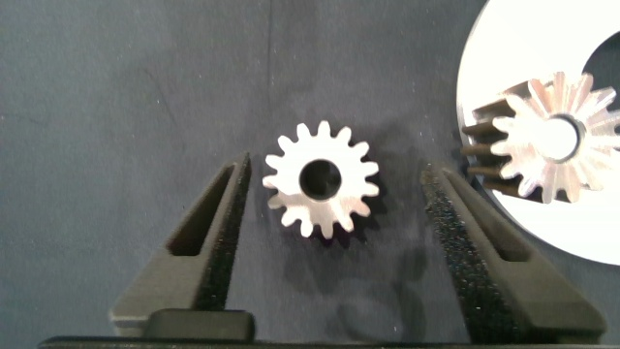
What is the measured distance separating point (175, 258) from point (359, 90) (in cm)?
9.7

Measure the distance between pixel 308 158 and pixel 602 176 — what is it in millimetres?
95

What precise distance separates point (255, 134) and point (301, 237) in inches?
1.96

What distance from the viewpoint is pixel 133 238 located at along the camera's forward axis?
144 millimetres

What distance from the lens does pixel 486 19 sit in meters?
0.123

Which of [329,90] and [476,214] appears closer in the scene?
[476,214]

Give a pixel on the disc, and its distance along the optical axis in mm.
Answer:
(483, 58), 124 mm

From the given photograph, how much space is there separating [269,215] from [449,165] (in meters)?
0.081

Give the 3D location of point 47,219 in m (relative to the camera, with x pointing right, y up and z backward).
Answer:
(-0.122, -0.021, -0.146)

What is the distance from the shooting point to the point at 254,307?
5.66 inches

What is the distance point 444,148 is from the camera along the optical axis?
13.4cm

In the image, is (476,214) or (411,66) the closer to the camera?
(476,214)

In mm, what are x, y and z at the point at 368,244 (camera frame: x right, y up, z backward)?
(26, -31, -139)

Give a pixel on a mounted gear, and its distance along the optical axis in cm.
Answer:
[547, 136], 10.0 cm

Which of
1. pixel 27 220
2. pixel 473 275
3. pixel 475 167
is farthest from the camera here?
pixel 27 220

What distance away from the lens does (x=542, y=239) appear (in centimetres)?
13.2

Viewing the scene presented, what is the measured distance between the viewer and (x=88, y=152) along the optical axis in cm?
14.2

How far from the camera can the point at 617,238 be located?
12.7 cm

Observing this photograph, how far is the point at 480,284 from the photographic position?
7.9 cm
